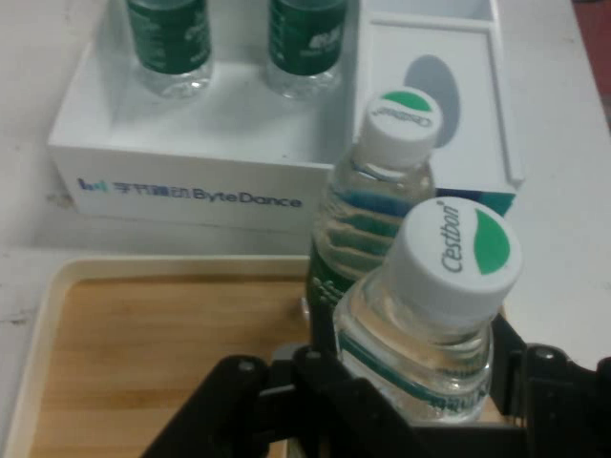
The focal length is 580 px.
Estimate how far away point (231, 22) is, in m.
0.507
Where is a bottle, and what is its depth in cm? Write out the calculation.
Position in the image: (170, 29)
Endpoints: (136, 50), (210, 44)
Size in pixels = sqrt((210 - 136)^2 + (50 - 44)^2) = 74 px
True size ≈ 5.7 cm
Distance = focal length * true size / size in pixels = 580 * 5.7 / 74 = 44.7 cm
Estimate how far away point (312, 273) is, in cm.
32.5
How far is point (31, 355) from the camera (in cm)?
35.4
